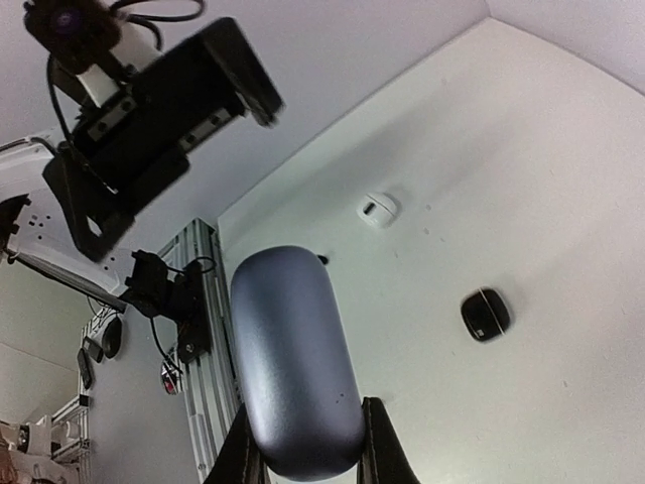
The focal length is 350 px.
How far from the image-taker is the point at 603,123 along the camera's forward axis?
325mm

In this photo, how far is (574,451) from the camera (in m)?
0.212

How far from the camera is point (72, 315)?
1320 mm

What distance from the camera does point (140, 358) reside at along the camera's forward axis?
63.4 centimetres

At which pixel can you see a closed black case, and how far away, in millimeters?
(485,314), 310 millimeters

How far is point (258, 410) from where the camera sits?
6.6 centimetres

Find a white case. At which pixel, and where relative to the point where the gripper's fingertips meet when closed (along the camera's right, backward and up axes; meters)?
(379,208), offset (0.085, -0.354, 0.097)

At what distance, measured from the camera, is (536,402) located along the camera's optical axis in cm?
25.7

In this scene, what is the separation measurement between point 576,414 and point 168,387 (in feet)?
1.938

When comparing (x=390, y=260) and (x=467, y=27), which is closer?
(x=390, y=260)

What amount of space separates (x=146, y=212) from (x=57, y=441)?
2.508ft

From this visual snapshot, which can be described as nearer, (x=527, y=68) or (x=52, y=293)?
(x=527, y=68)

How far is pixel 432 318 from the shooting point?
361 mm

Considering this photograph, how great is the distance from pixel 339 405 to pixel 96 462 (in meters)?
0.861

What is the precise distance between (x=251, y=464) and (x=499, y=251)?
0.360 metres

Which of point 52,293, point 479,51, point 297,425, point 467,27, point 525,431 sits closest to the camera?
point 297,425

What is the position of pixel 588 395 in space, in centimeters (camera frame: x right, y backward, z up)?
(25.2, -23.0, -14.2)

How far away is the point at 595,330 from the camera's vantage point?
0.826 ft

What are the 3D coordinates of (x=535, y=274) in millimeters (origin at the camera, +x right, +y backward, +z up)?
(232, -314, -34)
